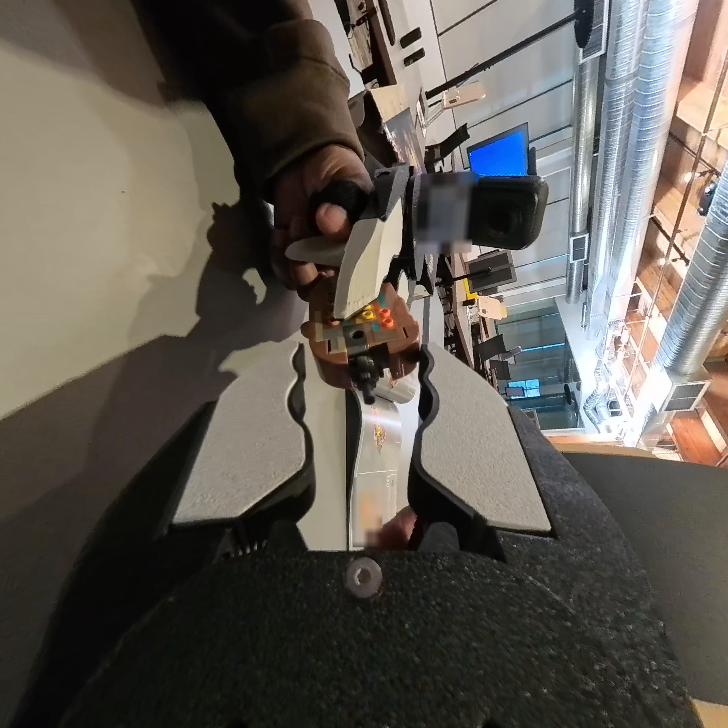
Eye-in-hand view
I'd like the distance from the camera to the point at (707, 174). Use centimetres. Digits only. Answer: 330.0
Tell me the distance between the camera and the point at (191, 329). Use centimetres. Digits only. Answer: 18.1
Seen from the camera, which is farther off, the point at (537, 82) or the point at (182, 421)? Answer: point at (537, 82)
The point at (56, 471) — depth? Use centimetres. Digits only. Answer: 12.0
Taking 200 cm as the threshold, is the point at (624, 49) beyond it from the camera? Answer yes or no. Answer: yes
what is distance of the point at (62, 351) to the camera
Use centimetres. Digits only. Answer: 12.7
